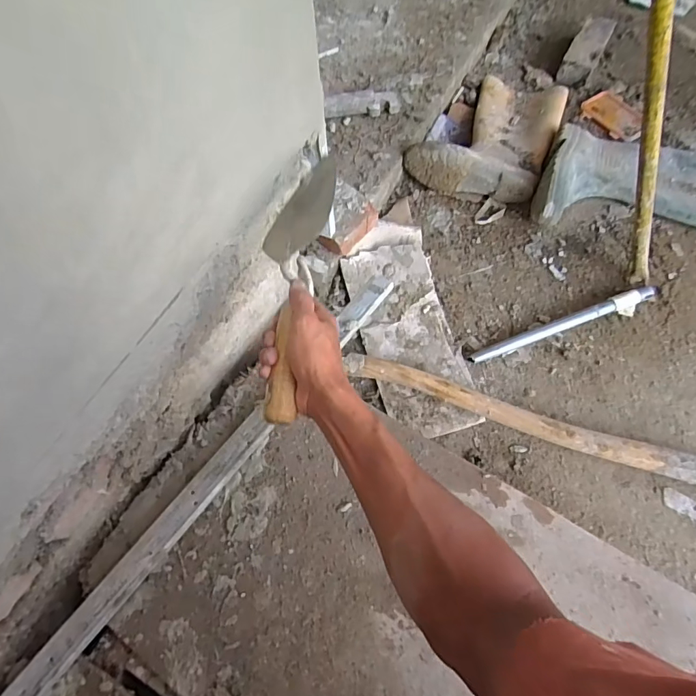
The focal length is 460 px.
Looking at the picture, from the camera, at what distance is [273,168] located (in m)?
0.537

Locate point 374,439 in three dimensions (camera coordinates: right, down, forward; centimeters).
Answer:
(2.3, 8.2, 40.9)

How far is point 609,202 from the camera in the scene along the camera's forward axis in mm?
890

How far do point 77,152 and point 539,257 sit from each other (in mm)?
765

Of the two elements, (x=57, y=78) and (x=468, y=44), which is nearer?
(x=57, y=78)

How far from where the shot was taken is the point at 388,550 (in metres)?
0.383

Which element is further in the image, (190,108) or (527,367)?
(527,367)

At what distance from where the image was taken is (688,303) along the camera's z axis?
785 millimetres

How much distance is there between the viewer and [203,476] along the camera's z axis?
0.605 metres

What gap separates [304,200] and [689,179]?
81.9 centimetres

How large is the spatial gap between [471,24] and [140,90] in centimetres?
105.6

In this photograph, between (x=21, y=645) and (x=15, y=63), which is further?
(x=21, y=645)

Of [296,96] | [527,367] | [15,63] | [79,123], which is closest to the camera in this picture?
[15,63]

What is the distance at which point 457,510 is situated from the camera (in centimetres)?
38.0

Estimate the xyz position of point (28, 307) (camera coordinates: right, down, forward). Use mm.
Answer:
(-236, -30, 335)

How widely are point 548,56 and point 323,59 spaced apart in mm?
543

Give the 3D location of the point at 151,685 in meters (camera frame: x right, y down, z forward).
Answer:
(-0.229, 0.393, 0.530)

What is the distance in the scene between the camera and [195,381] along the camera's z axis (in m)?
0.645

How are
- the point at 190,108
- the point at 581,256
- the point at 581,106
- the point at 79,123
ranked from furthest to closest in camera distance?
the point at 581,106
the point at 581,256
the point at 190,108
the point at 79,123

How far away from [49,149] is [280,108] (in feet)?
0.913

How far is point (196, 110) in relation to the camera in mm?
397

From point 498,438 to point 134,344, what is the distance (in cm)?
53.3

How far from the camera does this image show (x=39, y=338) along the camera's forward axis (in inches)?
13.94
